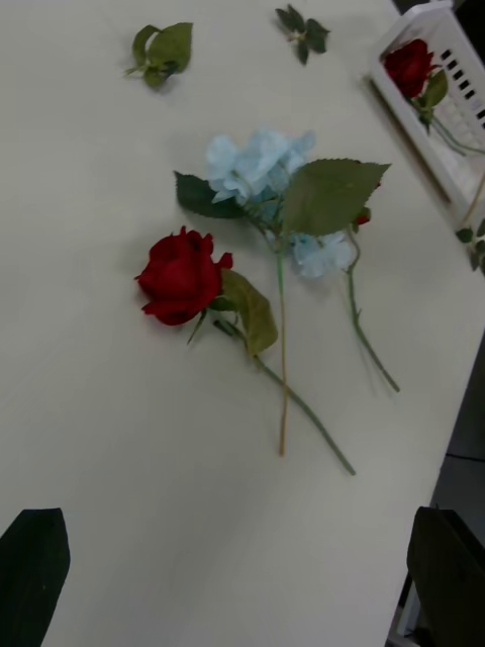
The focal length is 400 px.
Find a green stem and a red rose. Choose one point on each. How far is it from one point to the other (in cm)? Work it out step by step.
Green stem: pixel (221, 325), depth ≈ 38.6 cm
Red rose: pixel (177, 279), depth ≈ 31.1 cm
Offset in the image plane ≈ 4.8 cm
Depth offset = 38.6 - 31.1 = 7.5 cm
Straight-line distance = sqrt(offset in the image plane^2 + depth offset^2) = sqrt(4.8^2 + 7.5^2) = 8.9 cm
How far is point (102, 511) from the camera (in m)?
0.283
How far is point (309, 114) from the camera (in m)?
0.594
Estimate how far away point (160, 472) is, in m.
0.314
